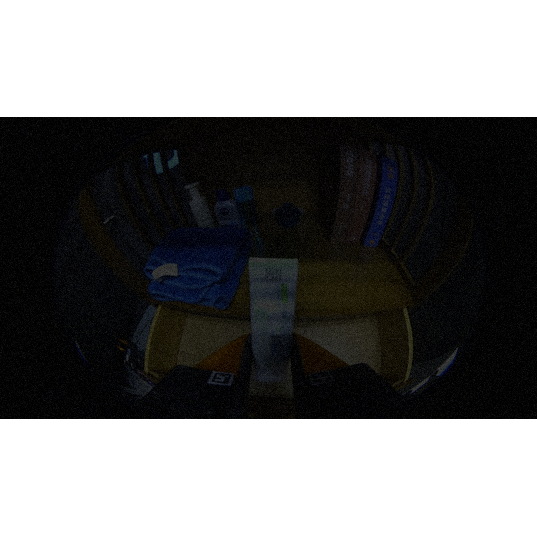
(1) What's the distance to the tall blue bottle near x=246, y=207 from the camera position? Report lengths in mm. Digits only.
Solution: 283
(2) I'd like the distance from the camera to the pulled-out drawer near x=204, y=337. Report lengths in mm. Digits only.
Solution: 285
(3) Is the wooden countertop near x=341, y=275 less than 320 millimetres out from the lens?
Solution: yep
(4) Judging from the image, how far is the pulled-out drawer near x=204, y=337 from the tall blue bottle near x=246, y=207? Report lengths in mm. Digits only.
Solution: 340
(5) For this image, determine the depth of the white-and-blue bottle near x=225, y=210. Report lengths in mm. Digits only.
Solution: 317
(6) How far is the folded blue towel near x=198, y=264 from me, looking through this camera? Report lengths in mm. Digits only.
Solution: 204
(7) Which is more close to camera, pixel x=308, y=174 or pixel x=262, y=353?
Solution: pixel x=262, y=353
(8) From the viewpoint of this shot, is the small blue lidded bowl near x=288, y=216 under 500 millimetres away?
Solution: yep
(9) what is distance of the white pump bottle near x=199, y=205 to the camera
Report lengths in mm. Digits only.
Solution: 286
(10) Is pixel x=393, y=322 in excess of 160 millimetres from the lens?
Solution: yep
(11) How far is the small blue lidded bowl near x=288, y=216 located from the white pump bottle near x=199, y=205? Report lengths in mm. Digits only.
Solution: 203
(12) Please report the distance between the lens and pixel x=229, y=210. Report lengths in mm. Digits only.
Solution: 317
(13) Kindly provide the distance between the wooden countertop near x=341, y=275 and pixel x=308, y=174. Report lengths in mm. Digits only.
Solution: 313
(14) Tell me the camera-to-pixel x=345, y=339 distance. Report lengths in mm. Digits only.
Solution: 250
